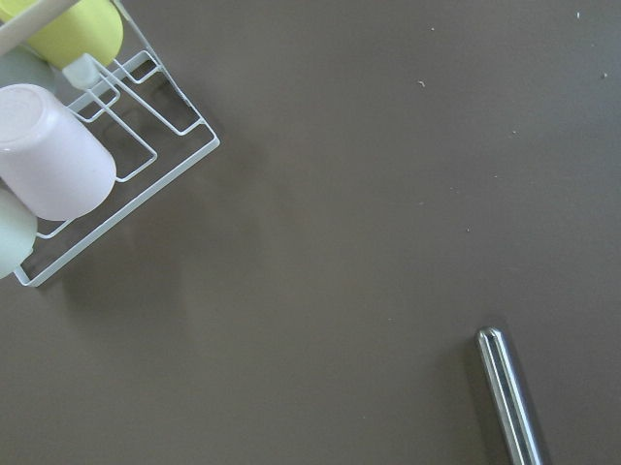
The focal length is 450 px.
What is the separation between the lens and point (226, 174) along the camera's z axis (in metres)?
0.443

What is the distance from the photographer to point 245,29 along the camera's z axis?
0.477m

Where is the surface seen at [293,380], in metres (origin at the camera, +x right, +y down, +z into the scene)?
(-0.015, 0.128, 0.398)

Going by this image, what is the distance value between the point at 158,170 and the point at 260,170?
0.334 feet

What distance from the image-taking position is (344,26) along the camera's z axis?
469mm

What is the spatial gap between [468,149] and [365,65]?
0.134 meters

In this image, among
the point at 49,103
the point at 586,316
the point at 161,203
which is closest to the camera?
the point at 49,103

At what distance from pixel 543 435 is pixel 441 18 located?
1.327ft

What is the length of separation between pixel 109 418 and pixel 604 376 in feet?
1.418

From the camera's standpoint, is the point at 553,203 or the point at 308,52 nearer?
the point at 553,203

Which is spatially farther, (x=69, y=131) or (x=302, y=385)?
(x=302, y=385)

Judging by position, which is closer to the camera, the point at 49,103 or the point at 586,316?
the point at 49,103

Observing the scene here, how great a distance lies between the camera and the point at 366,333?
1.319 feet

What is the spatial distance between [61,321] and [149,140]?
0.193 m

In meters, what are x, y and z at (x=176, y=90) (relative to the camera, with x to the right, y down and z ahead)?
(-0.138, -0.148, 0.462)

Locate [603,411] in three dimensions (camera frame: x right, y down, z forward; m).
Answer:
(0.244, 0.148, 0.375)

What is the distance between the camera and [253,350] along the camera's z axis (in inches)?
15.97

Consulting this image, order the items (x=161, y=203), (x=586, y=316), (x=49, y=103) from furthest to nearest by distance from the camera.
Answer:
(x=161, y=203) → (x=586, y=316) → (x=49, y=103)

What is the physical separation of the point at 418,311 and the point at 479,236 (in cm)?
8.9

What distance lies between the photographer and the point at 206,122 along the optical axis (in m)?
0.445

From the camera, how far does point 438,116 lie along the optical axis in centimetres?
44.1

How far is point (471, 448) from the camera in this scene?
0.376 meters

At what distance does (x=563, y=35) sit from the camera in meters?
0.450
